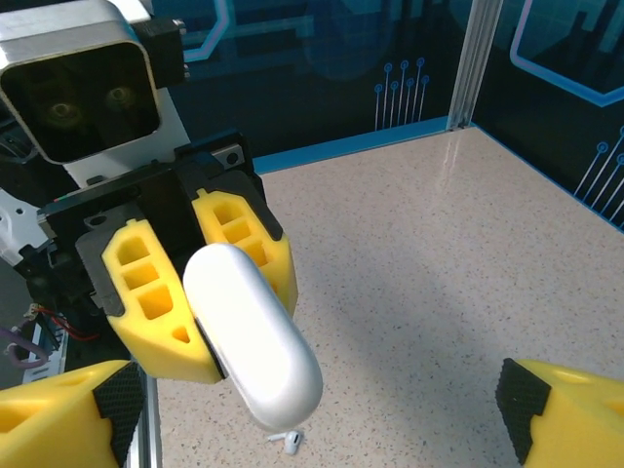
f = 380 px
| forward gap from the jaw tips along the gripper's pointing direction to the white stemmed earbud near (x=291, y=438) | 18 centimetres. |
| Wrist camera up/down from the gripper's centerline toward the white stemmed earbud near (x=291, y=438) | Down. |
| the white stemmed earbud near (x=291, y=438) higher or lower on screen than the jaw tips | Lower. |
